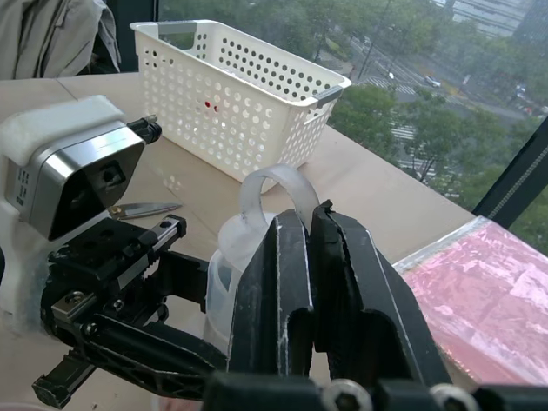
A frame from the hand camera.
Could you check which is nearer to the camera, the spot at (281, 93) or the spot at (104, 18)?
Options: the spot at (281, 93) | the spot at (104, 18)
the spot at (281, 93)
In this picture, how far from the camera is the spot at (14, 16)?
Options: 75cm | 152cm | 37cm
75cm
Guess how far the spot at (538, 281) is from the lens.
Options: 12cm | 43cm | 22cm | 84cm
43cm
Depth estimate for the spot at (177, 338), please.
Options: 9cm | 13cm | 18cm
13cm
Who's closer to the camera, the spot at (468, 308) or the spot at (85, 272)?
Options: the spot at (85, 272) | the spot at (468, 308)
the spot at (85, 272)
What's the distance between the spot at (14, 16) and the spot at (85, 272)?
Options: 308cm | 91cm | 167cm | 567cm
91cm
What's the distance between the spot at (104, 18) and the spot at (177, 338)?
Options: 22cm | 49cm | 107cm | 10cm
107cm
